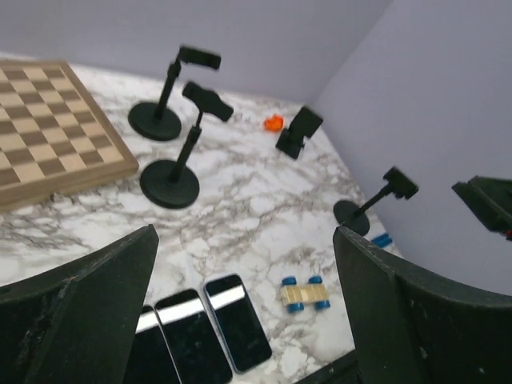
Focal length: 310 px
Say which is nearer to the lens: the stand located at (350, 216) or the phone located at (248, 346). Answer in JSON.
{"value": "phone"}
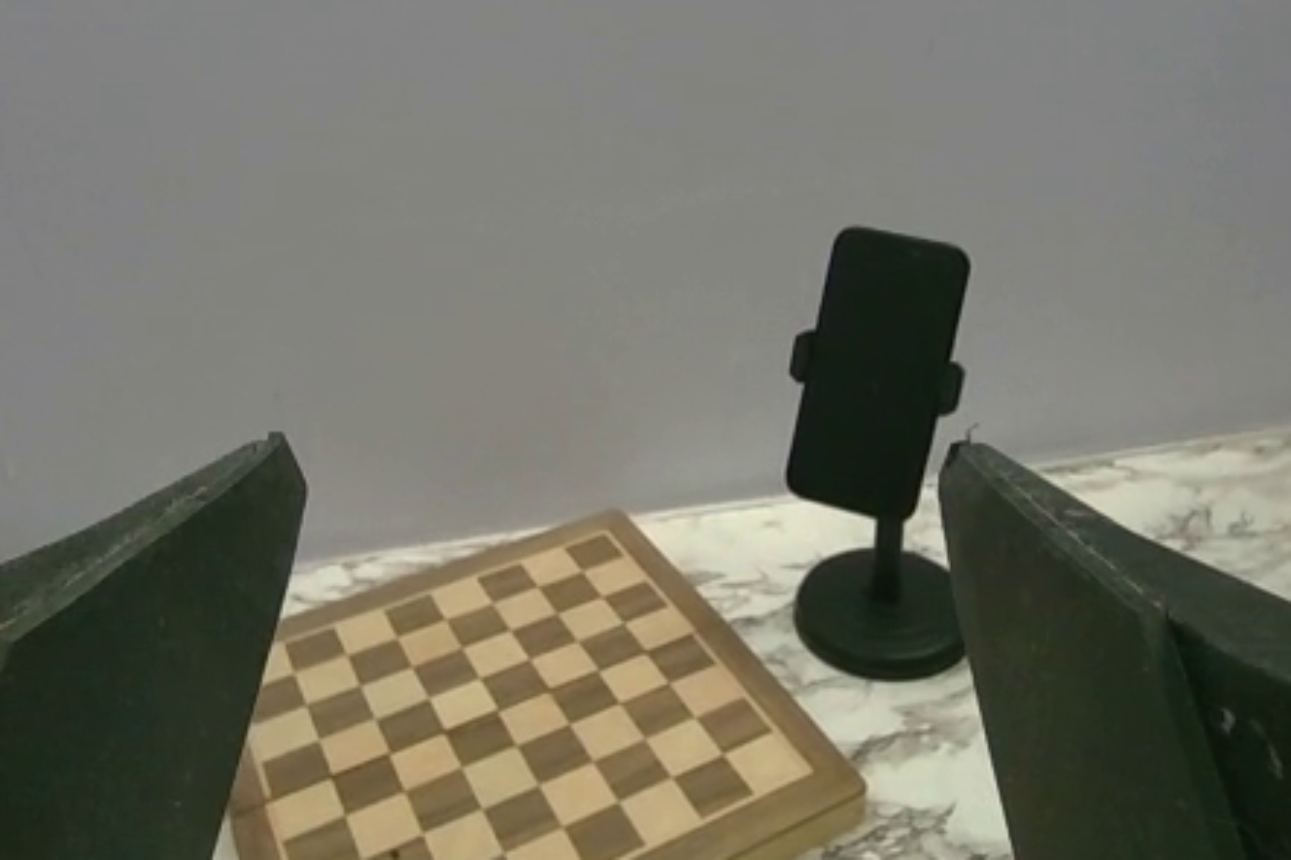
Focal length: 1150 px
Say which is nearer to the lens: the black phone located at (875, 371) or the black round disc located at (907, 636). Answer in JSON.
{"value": "black phone"}
